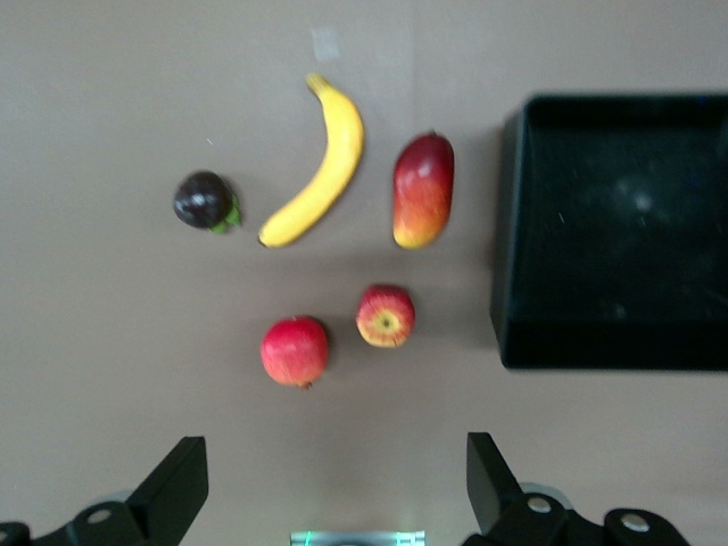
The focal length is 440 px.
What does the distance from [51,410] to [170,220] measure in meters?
0.326

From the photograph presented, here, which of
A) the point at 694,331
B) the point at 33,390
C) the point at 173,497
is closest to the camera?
the point at 173,497

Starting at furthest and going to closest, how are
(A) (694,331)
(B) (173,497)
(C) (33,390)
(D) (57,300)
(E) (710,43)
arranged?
(C) (33,390)
(D) (57,300)
(A) (694,331)
(E) (710,43)
(B) (173,497)

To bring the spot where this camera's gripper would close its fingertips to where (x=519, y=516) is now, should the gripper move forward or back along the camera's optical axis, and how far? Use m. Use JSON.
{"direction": "back", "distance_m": 0.063}

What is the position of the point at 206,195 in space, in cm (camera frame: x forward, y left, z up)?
(45.4, 16.6, 8.6)

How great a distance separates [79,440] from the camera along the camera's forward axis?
0.606 metres

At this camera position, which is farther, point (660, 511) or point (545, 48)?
point (660, 511)

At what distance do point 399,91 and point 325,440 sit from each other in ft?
1.467

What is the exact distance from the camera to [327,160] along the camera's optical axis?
1.506 feet

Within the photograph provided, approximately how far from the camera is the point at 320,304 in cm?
53.9

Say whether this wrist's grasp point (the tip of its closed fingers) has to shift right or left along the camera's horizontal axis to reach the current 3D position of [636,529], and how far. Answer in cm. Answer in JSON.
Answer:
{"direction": "right", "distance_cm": 6.8}

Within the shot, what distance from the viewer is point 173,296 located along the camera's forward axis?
54.0cm

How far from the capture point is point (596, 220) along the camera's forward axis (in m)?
0.501

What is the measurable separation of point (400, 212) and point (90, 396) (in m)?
0.482

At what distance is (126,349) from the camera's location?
564mm

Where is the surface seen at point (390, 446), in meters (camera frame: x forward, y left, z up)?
(0.595, -0.031, -0.228)

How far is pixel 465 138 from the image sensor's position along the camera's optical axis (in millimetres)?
479

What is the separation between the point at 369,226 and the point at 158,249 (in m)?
0.253

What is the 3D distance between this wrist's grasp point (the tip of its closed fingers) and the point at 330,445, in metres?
0.465

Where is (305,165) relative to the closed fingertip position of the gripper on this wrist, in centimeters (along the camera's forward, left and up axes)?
(32.7, 5.9, 18.8)

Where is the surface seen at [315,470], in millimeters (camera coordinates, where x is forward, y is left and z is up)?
(611, 72, -268)

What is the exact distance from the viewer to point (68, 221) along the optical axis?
0.516m

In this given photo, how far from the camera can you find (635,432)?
1.899 ft

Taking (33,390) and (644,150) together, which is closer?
(644,150)

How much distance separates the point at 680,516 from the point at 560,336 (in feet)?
1.213

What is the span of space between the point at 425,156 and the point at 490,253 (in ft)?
0.491

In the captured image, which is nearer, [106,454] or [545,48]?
[545,48]
